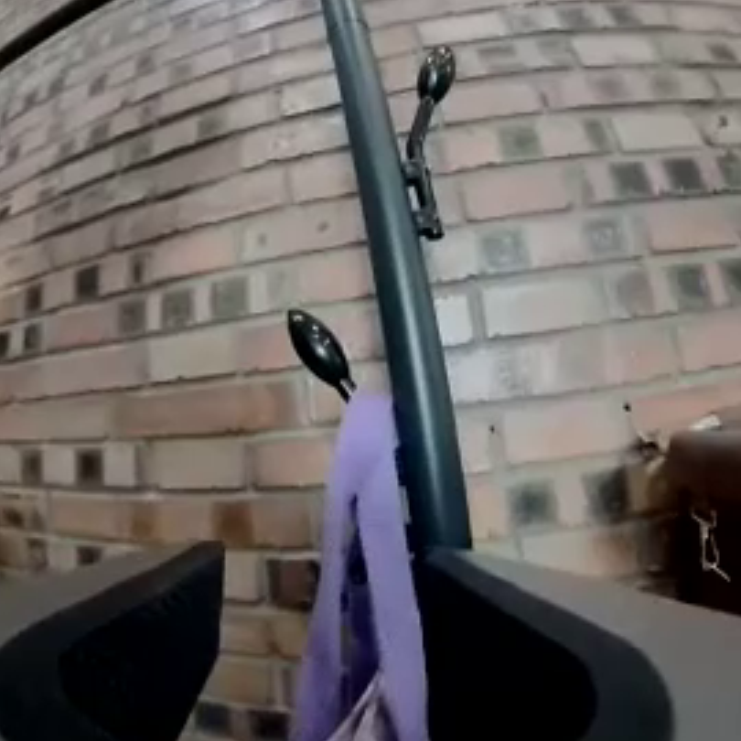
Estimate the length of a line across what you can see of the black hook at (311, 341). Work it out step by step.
Physical span: about 4.5 cm
Edge pixels: (285, 315), (355, 385)
Span in the image = sqrt((355 - 285)^2 + (385 - 315)^2) = 99 px
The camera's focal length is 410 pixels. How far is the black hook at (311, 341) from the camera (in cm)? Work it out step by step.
Depth = focal length * physical span / span in the image = 410 * 4.5 / 99 = 18.6 cm
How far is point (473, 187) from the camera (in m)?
0.410
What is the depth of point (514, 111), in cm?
41.2
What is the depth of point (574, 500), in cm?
33.7
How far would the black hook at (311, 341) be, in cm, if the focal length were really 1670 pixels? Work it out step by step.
Depth = focal length * physical span / span in the image = 1670 * 4.5 / 99 = 75.9 cm
